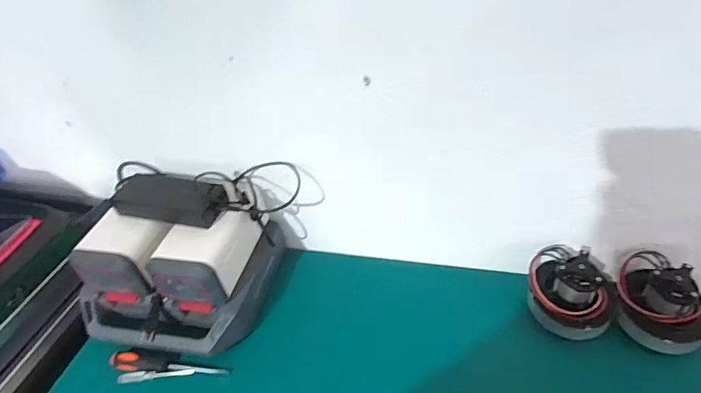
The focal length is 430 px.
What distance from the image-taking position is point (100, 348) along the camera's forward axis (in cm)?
75.1

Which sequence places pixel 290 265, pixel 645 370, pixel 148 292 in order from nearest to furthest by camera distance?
pixel 645 370
pixel 148 292
pixel 290 265

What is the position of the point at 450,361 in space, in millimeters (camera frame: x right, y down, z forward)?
(165, 268, 697)

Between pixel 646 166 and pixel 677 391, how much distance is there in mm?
316

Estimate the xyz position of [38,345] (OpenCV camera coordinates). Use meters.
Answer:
(-0.528, 0.254, 0.784)

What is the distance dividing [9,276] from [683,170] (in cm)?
103.5

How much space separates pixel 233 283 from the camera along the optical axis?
703mm

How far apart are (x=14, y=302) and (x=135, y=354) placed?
206 mm

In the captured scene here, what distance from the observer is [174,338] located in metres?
0.71

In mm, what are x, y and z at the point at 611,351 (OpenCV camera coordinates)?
(400, 238, 639)

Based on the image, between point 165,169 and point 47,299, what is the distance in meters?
0.29

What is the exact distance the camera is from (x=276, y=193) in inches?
30.73

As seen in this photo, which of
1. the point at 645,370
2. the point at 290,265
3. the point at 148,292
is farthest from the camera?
the point at 290,265

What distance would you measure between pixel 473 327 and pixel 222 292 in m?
0.41

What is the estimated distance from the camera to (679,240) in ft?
2.04

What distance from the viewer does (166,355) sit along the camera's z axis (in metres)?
0.71

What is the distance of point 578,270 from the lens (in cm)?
61.7

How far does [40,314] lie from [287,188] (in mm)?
464

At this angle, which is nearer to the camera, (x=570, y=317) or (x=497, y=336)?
(x=570, y=317)

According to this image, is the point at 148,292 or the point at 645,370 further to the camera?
the point at 148,292

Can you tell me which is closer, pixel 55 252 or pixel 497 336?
pixel 497 336

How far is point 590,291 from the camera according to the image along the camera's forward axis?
0.63m

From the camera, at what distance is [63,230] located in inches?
31.50
